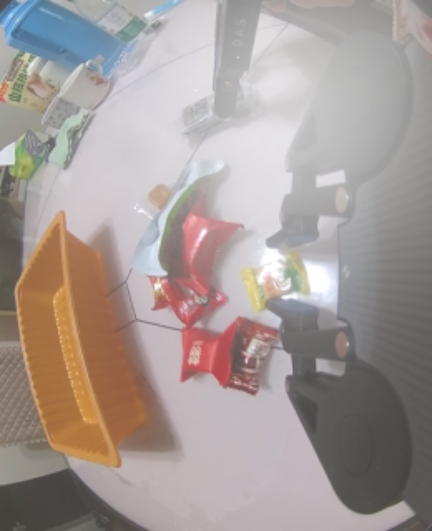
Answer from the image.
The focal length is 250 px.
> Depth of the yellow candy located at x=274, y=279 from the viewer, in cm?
Approximately 16.5 cm
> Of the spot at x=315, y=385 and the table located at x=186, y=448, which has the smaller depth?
The spot at x=315, y=385
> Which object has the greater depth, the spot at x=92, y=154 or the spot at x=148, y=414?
The spot at x=92, y=154
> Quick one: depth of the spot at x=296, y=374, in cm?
Approximately 9.0 cm
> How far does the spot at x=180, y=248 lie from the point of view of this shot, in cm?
Approximately 18.7 cm
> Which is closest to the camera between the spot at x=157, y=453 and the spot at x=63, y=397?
The spot at x=157, y=453
